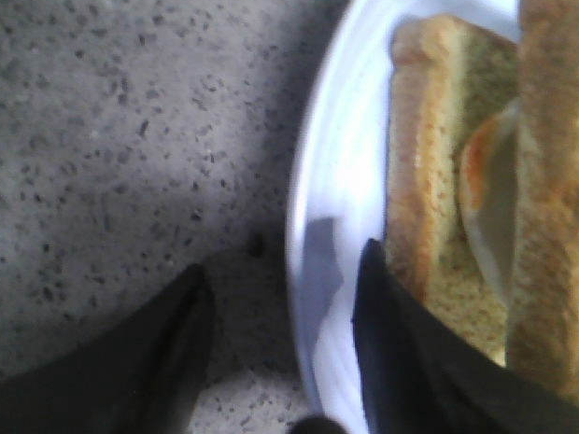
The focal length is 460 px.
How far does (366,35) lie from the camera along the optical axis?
12.8cm

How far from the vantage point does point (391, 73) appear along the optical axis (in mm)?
141

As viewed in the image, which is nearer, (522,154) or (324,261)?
(522,154)

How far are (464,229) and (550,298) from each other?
37 millimetres

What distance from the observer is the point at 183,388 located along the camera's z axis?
0.096 metres

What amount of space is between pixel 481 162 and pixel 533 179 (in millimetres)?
23

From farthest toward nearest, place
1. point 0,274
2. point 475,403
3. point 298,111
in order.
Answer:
point 298,111, point 0,274, point 475,403

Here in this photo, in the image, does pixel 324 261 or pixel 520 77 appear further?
pixel 324 261

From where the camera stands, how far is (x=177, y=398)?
93 millimetres

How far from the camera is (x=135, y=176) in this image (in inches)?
4.56

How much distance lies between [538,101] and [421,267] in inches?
2.14

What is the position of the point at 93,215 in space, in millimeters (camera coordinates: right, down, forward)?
(-48, -1, 112)

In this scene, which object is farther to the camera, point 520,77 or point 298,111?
point 298,111

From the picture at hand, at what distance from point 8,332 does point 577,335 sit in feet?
0.415

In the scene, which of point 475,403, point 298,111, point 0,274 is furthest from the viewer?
point 298,111

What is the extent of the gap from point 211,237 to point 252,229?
12 mm

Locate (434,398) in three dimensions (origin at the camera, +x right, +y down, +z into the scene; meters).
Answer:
(0.024, 0.029, 0.076)

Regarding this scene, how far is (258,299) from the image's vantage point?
13.6 centimetres

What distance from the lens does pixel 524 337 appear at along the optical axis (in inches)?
4.23

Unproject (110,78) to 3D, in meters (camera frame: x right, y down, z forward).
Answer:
(-0.043, -0.034, 0.111)

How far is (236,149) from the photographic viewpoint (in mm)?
127

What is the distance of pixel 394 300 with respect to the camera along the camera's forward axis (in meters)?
0.100

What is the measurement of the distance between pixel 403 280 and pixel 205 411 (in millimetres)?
68
